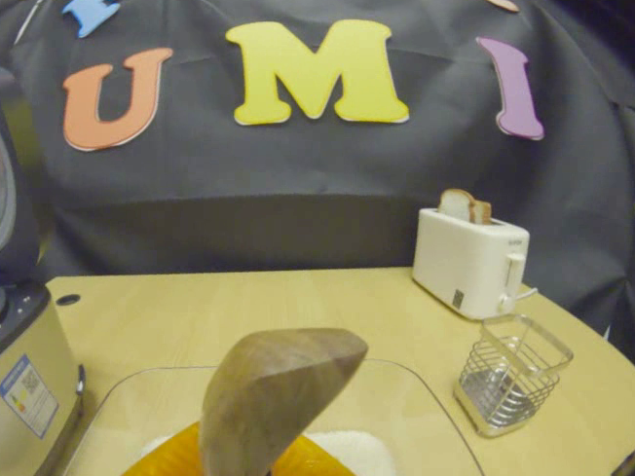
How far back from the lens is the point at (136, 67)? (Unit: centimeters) From where the picture was taken, the point at (136, 67) is about 60.6 centimeters away.
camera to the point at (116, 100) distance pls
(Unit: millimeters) The point at (116, 100) sits 615 millimeters from the camera.
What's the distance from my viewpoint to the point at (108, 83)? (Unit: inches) Measured from the camera, the point at (108, 83) is 23.9 inches away.
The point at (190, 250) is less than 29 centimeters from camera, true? No
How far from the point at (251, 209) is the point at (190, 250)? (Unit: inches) The actual distance between the point at (190, 250) and the point at (251, 209) is close to 7.2 inches.
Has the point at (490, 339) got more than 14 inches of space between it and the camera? No
